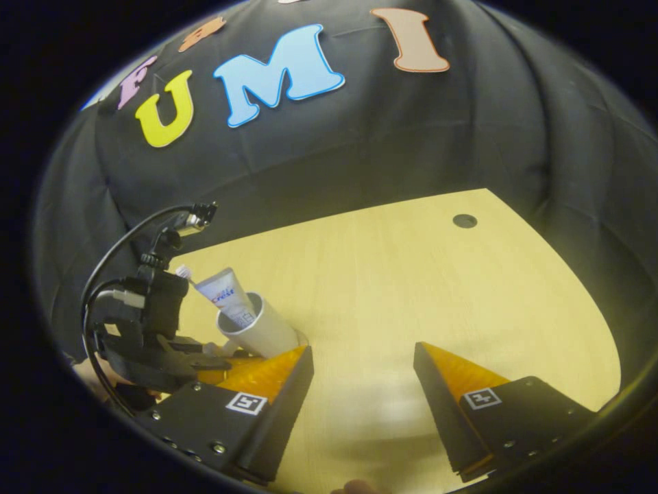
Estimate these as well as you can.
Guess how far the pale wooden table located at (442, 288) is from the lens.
About 31.3 cm.
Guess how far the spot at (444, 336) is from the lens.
About 24.7 cm.
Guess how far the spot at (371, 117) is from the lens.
About 45.0 cm.
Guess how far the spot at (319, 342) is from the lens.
About 30.4 cm.
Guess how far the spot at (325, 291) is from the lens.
About 38.8 cm.
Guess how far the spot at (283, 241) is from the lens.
About 57.7 cm.
